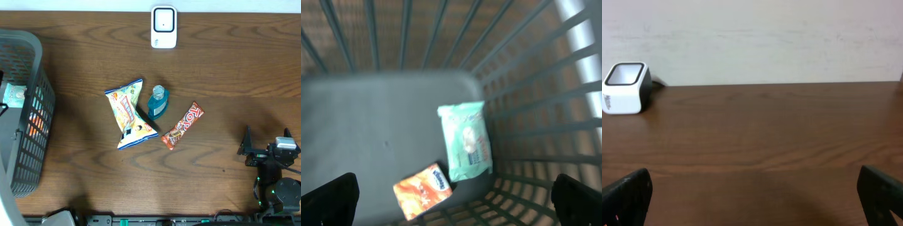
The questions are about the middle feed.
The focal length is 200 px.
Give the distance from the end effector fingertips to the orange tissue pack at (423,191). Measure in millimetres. 229 mm.
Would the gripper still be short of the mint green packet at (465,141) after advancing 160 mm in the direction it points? Yes.
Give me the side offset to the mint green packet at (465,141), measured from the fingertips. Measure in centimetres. Right: 2.0 cm.
